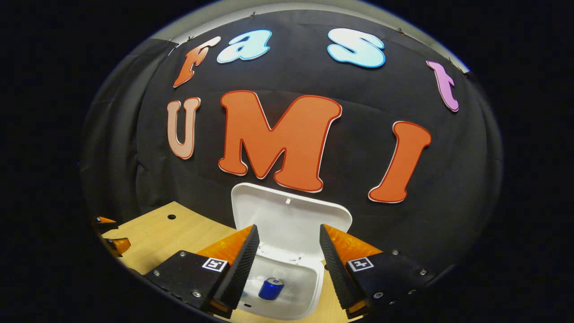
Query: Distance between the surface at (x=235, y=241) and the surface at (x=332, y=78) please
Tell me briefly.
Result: Close to 16.5 inches.
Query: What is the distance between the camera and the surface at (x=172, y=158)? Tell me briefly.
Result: It's about 20.3 inches away.
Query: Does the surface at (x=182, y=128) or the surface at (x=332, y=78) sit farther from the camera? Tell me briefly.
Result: The surface at (x=182, y=128) lies farther out.
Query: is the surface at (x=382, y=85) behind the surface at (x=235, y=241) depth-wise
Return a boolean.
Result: True
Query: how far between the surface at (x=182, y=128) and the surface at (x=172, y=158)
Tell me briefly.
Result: Estimated: 7.5 inches.
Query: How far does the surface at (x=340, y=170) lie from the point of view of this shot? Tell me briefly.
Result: Depth: 14.7 inches.
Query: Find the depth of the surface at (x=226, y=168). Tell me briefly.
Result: Somewhere near 17.5 inches.
